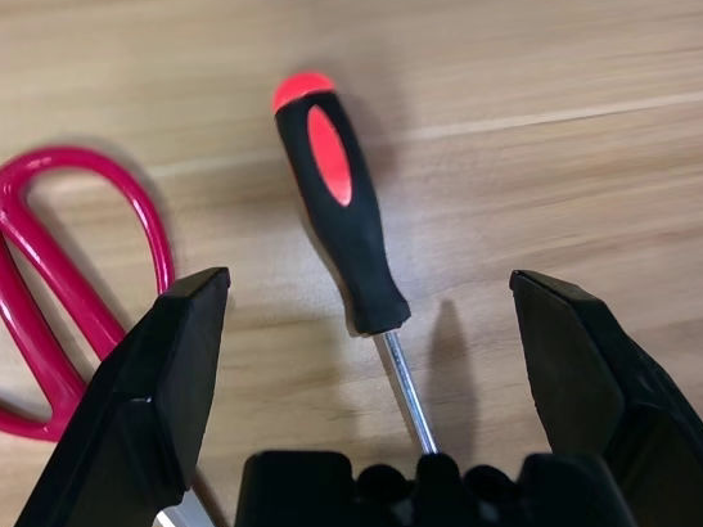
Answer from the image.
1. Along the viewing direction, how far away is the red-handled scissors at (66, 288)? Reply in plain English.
The depth is 161 mm.
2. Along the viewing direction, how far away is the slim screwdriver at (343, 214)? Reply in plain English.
The depth is 155 mm.
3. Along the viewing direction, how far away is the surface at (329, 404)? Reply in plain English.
The depth is 164 mm.
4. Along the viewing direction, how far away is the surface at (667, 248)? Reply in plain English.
The depth is 177 mm.
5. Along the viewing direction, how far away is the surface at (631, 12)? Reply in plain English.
The depth is 188 mm.
